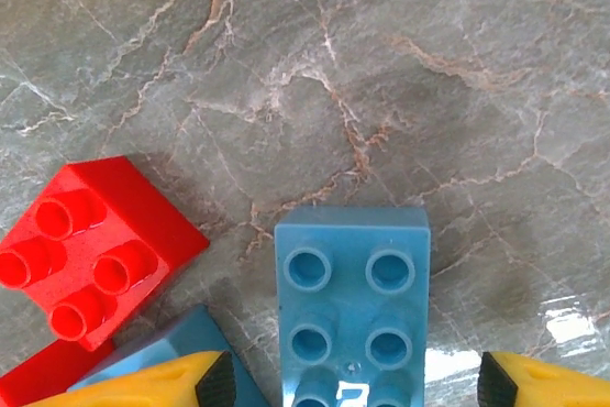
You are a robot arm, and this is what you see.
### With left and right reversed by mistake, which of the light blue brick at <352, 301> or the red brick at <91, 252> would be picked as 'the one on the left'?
the light blue brick

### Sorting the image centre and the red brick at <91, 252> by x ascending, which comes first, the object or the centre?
the object

